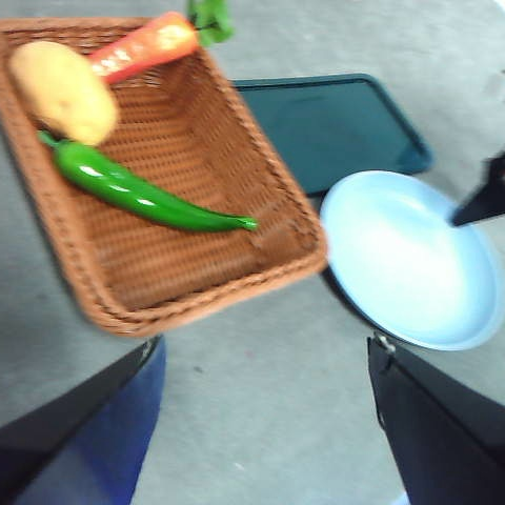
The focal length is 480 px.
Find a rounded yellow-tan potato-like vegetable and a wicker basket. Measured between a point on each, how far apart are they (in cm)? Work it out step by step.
Rounded yellow-tan potato-like vegetable: pixel (67, 97), depth: about 35.8 cm
Wicker basket: pixel (142, 278), depth: about 36.4 cm
Offset across the image: about 14.6 cm
Depth offset = 36.4 - 35.8 = 0.6 cm
Total distance = sqrt(offset across the image^2 + depth offset^2) = sqrt(14.6^2 + 0.6^2) = 14.6 cm
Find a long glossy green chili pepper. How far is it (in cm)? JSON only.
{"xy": [82, 163], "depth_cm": 35.7}
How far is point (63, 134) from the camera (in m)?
0.37
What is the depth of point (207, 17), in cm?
43.1
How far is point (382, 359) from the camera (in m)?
0.12
